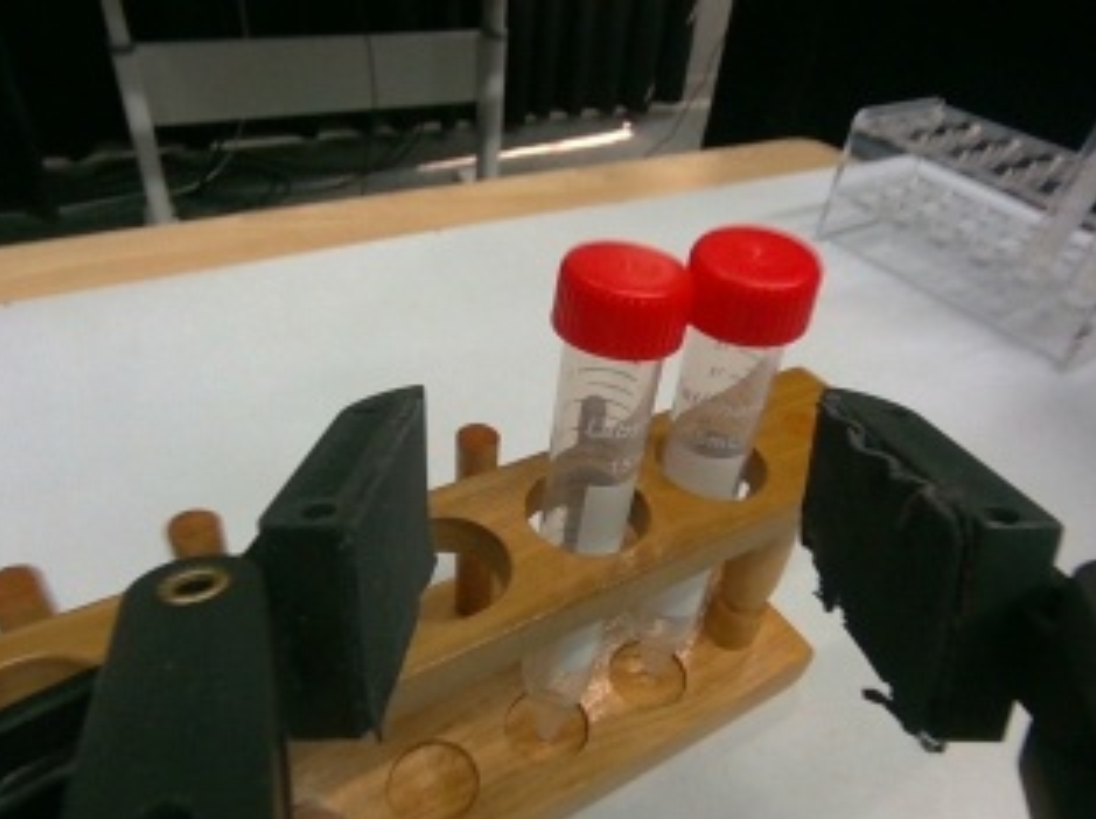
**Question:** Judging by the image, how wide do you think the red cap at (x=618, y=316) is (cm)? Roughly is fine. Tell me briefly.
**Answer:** The estimated width of the red cap at (x=618, y=316) is 2 cm.

